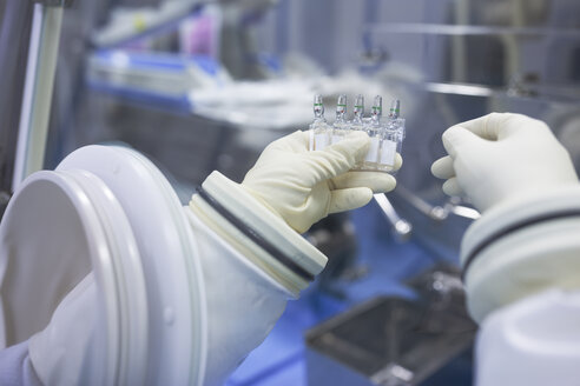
Input: the depth at the glass vial at [374, 135]? Roughly is fine.
Output: 0.75 m.
Input: What's the camera depth reading for the white latex glove at [314, 179]? Roughly is fine.
Output: 0.70 m.
Input: Say which is nearer to the lens: the point at [19, 315] or the black rubber seal at [255, 237].
Output: The black rubber seal at [255, 237].
Input: How far is the glass vial at [374, 135] away from the glove cuff at [257, 232]? Roughly is fine.
Output: 0.16 m.
Input: Depth estimate for the glove cuff at [257, 232], please. Roughly is fine.
Output: 0.67 m.
